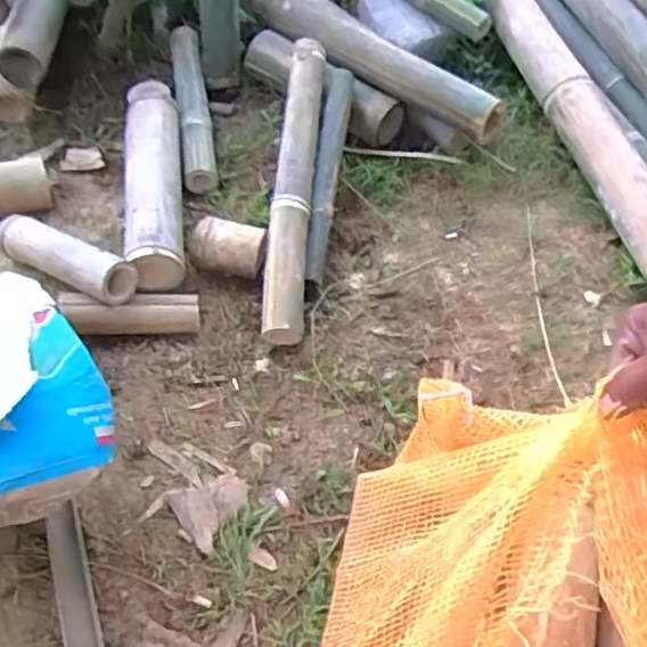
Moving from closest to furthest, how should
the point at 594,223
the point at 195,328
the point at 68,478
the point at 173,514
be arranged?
the point at 68,478 → the point at 173,514 → the point at 195,328 → the point at 594,223

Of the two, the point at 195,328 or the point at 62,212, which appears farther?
the point at 62,212

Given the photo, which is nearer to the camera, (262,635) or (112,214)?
(262,635)

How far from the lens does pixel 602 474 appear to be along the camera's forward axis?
443 mm

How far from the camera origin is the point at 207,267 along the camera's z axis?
1013 mm

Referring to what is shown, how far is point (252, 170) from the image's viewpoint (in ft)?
3.721

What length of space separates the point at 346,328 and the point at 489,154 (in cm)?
40.4

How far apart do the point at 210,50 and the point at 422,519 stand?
999 mm

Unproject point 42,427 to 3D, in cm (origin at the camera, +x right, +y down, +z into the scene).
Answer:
(-28.5, 10.6, 67.9)

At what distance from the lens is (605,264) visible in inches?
40.24

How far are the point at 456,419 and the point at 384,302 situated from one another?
476 millimetres

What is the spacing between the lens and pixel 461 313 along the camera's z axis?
996 millimetres

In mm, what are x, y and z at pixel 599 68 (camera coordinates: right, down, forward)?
(475, -438, 1151)

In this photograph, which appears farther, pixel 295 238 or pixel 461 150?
pixel 461 150

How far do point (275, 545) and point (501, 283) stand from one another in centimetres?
51.7

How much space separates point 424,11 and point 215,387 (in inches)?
31.61

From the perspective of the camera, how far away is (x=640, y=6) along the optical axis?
110.8cm

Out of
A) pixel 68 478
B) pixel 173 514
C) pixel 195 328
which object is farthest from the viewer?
pixel 195 328

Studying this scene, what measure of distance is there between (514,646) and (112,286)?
0.659 metres

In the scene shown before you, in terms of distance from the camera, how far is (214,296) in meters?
0.985

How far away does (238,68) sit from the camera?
1209 millimetres

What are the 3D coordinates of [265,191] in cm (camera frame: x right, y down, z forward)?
(-9.5, -21.7, 110.2)

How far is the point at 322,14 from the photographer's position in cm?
119.6
